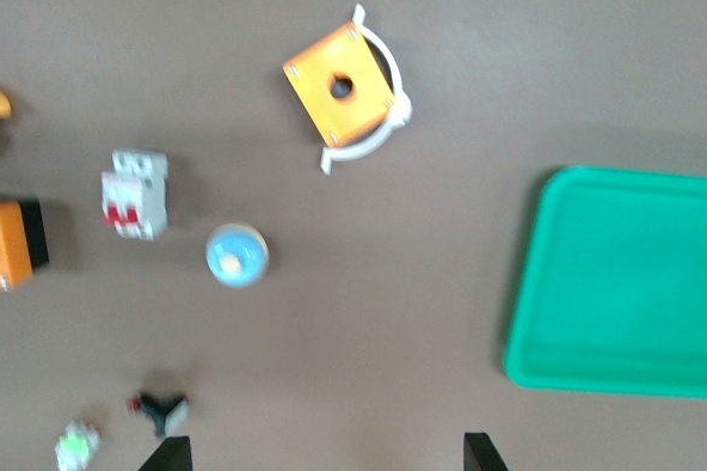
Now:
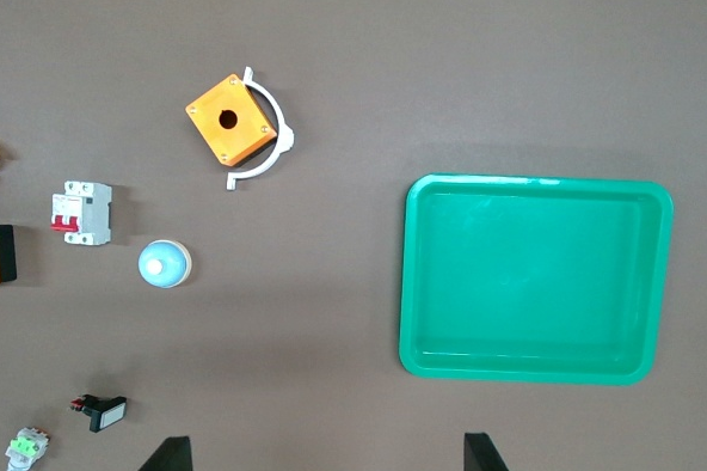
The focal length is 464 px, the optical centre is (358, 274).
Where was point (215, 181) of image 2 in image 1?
[303, 153]
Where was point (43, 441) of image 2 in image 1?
[94, 438]
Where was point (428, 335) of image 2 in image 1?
[535, 342]
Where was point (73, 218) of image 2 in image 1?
[131, 206]
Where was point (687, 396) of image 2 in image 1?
out of view
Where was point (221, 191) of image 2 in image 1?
[310, 167]
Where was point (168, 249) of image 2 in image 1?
[244, 240]
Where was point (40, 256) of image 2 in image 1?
[76, 237]
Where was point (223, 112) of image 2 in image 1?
[335, 77]
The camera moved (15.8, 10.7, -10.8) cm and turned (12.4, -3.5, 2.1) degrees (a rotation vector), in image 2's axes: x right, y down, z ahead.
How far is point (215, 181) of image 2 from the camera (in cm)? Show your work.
Match in image 1: (303, 153)
Lens distortion: small
With the camera's turn undone = (303, 153) rotated by (-12.4, 3.5, -2.1) degrees = (331, 258)
Shift in x = 331 − 215 = 116 px
Pixels from centre = 331 − 358 = -27 px
Depth = (focal length × move right − pixels from centre × move ahead) / shift = (464 × 15.8 − (-27) × (-10.8)) / 116 = (7331.2 − 291.6) / 116 = 7039.6 / 116 = 60.7 cm
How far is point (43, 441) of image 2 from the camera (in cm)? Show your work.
Match in image 1: (94, 438)
Lens distortion: small
With the camera's turn undone = (94, 438) rotated by (-12.4, 3.5, -2.1) degrees = (112, 565)
Shift in y = 565 − 441 = 124 px
Pixels from centre = 565 − 274 = 291 px
Depth = (focal length × move down − pixels from centre × move ahead) / shift = (464 × 10.7 − 291 × (-10.8)) / 124 = (4964.8 − (-3142.8)) / 124 = 8107.6 / 124 = 65.4 cm
